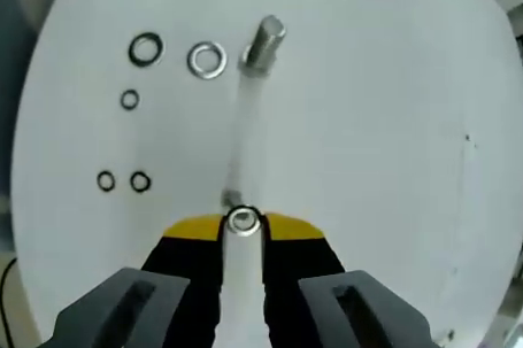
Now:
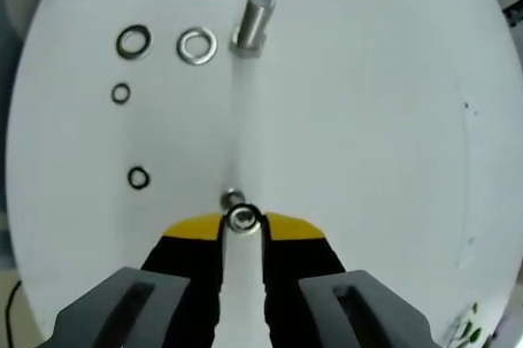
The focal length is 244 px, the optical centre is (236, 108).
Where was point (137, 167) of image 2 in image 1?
[139, 171]
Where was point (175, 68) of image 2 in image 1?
[184, 79]
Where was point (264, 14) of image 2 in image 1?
[275, 40]
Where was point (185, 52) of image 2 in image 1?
[195, 65]
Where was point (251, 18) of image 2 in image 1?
[261, 42]
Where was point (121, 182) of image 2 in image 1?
[123, 184]
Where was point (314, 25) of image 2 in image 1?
[324, 48]
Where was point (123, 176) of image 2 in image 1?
[126, 179]
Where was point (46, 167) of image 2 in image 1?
[53, 162]
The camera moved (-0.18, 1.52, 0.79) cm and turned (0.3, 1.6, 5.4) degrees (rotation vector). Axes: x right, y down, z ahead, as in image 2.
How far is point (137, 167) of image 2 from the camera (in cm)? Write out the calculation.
In image 1: (139, 171)
Lens distortion: too large to triangulate
Estimated depth ≈ 18.0 cm
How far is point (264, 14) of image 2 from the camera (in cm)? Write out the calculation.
In image 1: (275, 40)
Lens distortion: too large to triangulate
Estimated depth ≈ 15.6 cm
